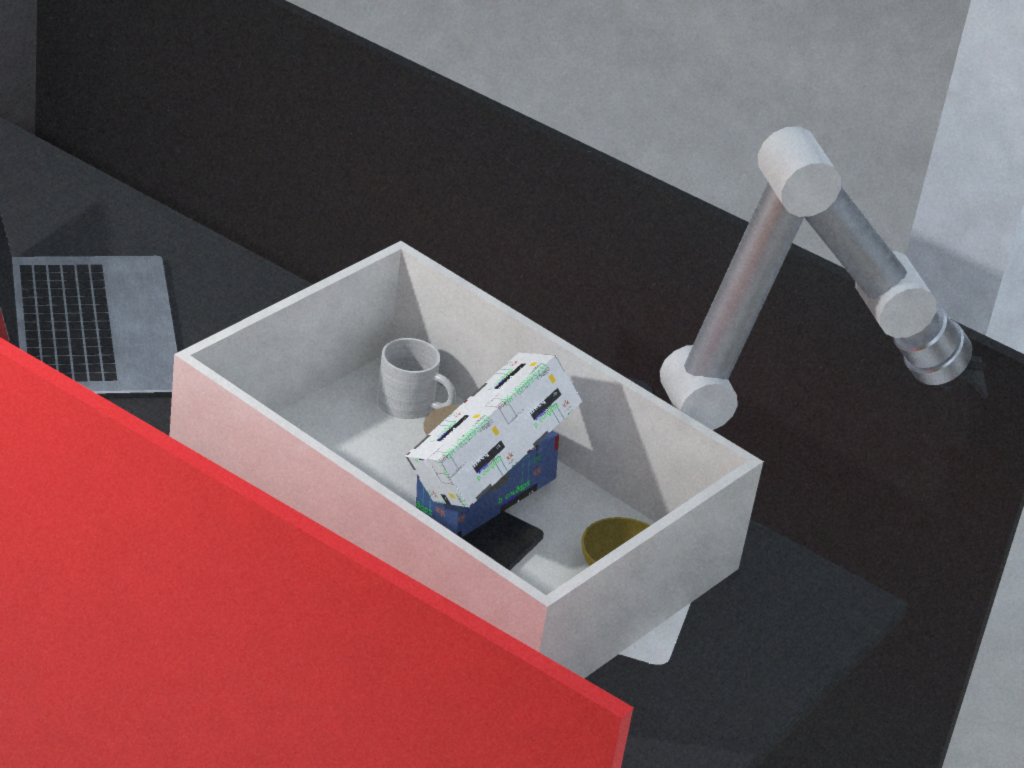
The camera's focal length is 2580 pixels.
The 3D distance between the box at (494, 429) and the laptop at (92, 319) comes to 0.6m.
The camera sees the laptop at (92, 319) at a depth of 3.4m.
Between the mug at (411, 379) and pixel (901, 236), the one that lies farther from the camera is pixel (901, 236).
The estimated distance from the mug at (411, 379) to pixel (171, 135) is 0.9m.
